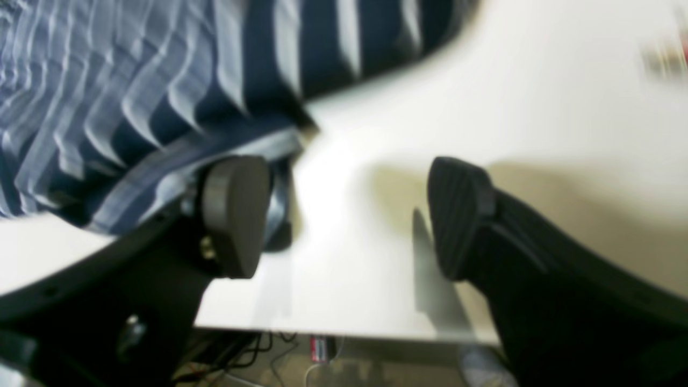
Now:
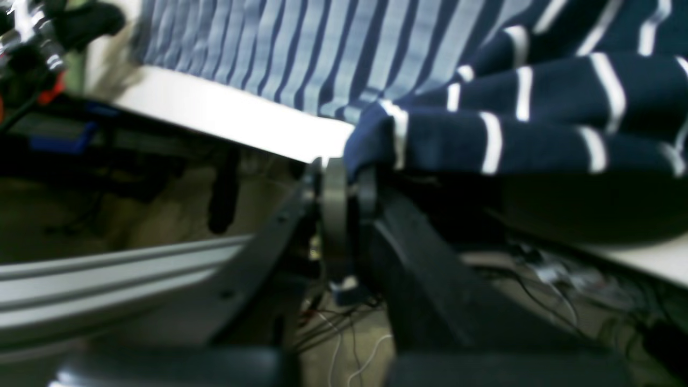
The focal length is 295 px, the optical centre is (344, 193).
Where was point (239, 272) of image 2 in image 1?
on the gripper
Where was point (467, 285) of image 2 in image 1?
on the gripper
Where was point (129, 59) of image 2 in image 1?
out of view
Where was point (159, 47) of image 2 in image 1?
out of view
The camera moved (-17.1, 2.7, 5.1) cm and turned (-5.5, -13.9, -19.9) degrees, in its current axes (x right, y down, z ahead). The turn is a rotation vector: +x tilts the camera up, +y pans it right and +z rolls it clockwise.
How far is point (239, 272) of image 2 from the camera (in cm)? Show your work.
In image 1: it moves with the camera, so can't triangulate
Estimated depth ≈ 6.4 cm
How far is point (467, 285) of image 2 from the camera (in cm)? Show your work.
In image 1: it moves with the camera, so can't triangulate
Estimated depth ≈ 5.9 cm
